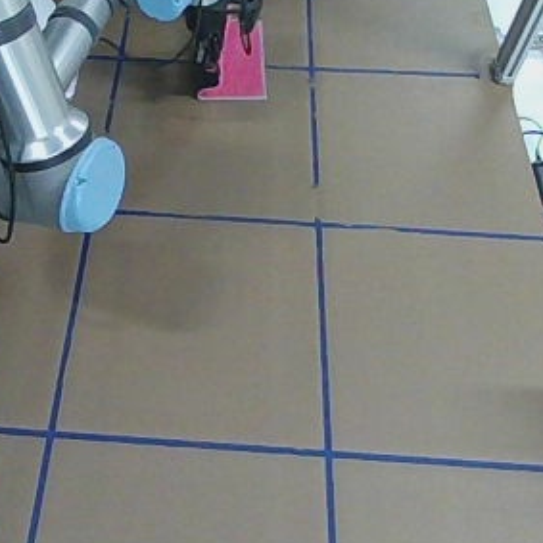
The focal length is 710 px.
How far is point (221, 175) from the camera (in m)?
1.31
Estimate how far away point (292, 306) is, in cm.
114.6
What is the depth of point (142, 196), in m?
1.27
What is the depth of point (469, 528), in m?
0.95
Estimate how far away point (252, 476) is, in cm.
99.1
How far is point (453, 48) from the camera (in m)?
1.51
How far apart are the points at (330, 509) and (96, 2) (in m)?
0.81
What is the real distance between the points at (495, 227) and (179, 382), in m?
0.62
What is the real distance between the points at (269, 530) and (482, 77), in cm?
100.3
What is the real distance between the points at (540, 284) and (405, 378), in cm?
30.0
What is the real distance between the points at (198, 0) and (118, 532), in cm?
82.5
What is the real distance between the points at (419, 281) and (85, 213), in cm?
62.1
